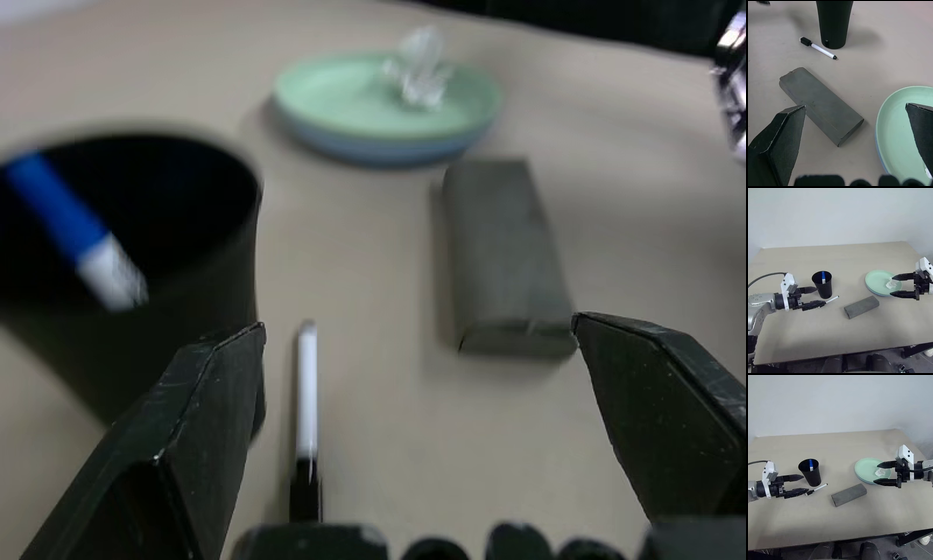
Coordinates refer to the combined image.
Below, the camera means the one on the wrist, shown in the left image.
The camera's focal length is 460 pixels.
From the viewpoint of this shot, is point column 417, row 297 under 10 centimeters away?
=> No
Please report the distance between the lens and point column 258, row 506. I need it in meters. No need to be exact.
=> 0.18 meters
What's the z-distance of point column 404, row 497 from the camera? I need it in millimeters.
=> 184 millimeters
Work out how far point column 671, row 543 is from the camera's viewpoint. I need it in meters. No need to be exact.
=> 0.05 meters
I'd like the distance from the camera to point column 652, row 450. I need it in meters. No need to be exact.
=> 0.08 meters
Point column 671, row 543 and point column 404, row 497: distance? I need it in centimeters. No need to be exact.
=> 15 centimeters
